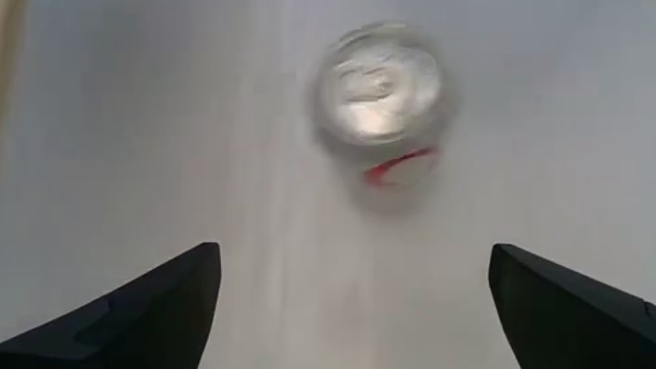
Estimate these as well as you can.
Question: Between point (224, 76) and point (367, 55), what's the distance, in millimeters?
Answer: 106 mm

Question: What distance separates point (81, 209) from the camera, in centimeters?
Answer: 31.7 cm

